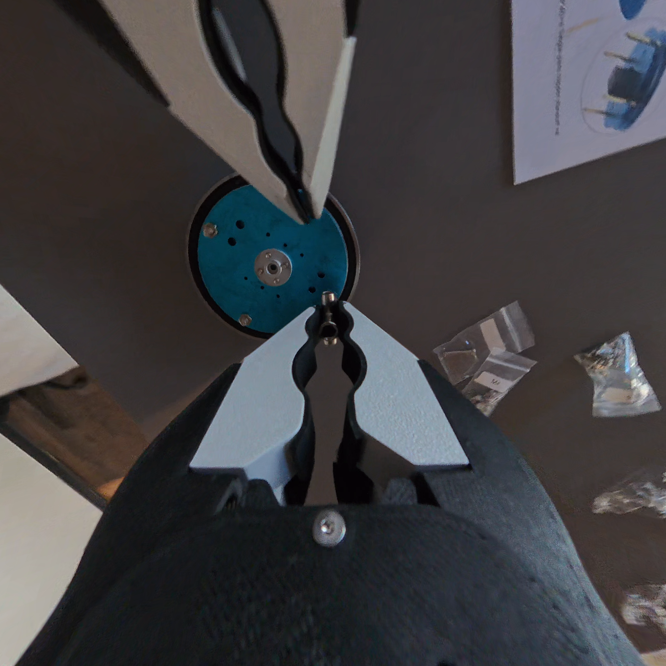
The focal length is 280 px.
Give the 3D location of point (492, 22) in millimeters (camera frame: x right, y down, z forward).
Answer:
(76, -148, 133)

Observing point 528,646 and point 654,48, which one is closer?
point 528,646

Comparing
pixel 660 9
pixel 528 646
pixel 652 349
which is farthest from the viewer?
pixel 652 349

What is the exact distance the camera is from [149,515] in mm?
56

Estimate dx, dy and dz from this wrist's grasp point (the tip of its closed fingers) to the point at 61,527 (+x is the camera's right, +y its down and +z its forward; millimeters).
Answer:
(-1676, 1216, 1576)

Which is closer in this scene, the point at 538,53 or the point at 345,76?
the point at 345,76

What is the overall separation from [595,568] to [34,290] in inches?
24.55

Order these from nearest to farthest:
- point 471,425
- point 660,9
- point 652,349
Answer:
point 471,425 → point 660,9 → point 652,349

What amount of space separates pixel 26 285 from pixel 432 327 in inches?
10.61

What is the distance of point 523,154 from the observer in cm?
15.7

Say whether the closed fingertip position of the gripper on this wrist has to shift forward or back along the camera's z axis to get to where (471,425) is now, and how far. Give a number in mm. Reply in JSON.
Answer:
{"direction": "back", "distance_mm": 80}

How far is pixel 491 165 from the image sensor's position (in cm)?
15.9

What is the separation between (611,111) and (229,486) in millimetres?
246

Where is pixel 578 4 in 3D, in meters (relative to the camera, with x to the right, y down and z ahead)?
(0.115, -0.154, 0.131)

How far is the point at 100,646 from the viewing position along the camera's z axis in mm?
38

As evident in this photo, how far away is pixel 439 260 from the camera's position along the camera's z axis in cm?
18.1

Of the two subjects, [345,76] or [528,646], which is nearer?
[528,646]

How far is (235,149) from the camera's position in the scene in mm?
99

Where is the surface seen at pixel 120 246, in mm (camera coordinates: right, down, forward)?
(-130, -53, 170)

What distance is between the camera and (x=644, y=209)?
6.75 inches

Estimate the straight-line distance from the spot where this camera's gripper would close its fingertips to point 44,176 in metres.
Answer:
0.173

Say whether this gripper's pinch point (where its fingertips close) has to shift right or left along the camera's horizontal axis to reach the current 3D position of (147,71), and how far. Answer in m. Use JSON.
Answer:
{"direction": "left", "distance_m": 0.052}

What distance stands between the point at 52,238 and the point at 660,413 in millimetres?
473

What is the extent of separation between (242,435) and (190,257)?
11.8cm

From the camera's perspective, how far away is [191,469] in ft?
0.209

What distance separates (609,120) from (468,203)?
0.080 m

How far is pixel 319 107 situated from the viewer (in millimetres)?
92
